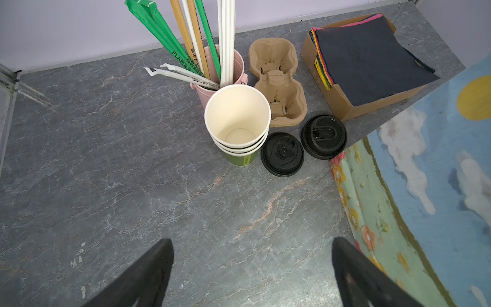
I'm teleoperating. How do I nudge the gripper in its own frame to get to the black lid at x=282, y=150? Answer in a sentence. Move the gripper 2.8 inches to the right, 2.6 inches down and 9.7 inches forward.
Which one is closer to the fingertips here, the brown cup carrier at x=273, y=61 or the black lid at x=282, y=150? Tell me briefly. Looks like the black lid.
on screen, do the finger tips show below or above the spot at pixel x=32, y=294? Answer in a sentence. In the frame, the finger tips are above the spot at pixel x=32, y=294.
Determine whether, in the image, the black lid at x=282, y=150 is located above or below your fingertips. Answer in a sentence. In the image, the black lid at x=282, y=150 is above the fingertips.
